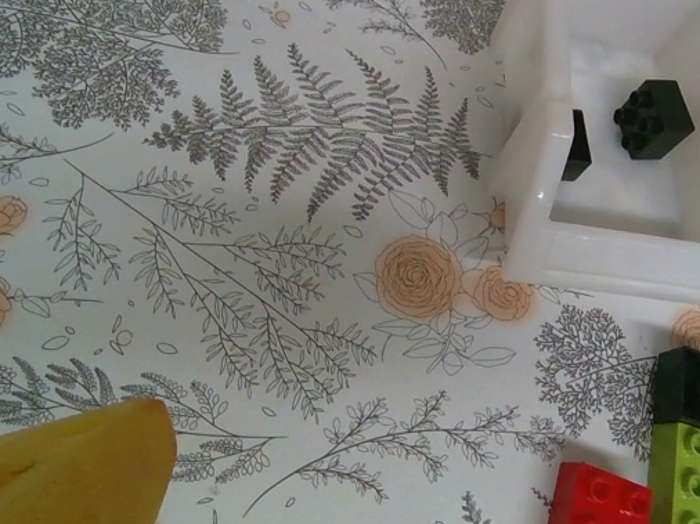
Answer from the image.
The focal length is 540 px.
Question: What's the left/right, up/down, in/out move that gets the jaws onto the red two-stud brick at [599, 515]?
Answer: Right: 2.4 inches; down: 4.6 inches; forward: 2.6 inches.

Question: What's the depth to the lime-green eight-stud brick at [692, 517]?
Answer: Approx. 8.3 inches.

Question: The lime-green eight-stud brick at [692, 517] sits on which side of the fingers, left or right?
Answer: Right.

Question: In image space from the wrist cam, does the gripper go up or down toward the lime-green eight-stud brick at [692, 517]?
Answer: Down.

